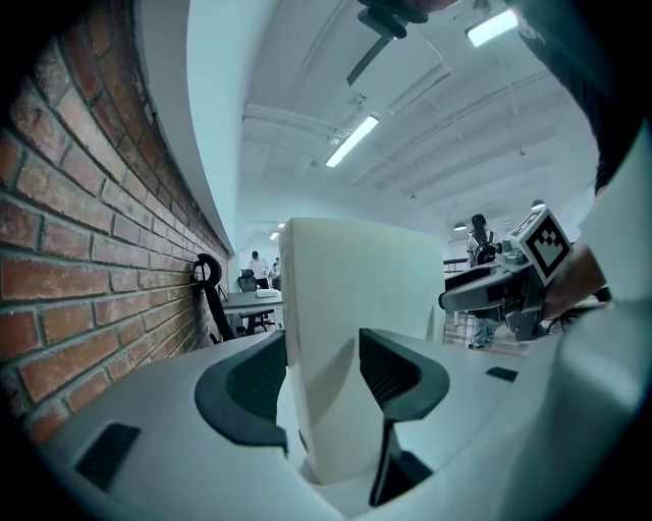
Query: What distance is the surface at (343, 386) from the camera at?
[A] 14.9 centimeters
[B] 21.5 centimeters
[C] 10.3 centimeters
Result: [C] 10.3 centimeters
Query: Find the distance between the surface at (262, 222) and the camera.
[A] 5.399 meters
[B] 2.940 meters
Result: [B] 2.940 meters
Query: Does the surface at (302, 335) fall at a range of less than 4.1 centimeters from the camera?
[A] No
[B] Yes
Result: [A] No
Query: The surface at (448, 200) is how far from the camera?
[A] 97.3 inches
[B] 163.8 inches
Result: [B] 163.8 inches
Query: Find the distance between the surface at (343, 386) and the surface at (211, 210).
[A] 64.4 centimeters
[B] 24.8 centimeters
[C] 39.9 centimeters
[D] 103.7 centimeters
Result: [D] 103.7 centimeters
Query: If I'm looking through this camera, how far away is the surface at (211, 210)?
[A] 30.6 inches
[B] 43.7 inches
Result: [A] 30.6 inches
